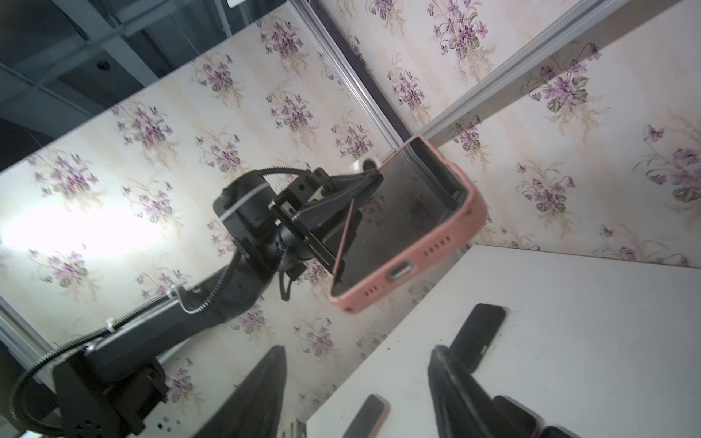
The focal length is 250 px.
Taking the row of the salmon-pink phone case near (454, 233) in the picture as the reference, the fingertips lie below it.
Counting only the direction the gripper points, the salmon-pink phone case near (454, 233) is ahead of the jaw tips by 11 mm.
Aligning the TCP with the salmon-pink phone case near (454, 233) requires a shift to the right.
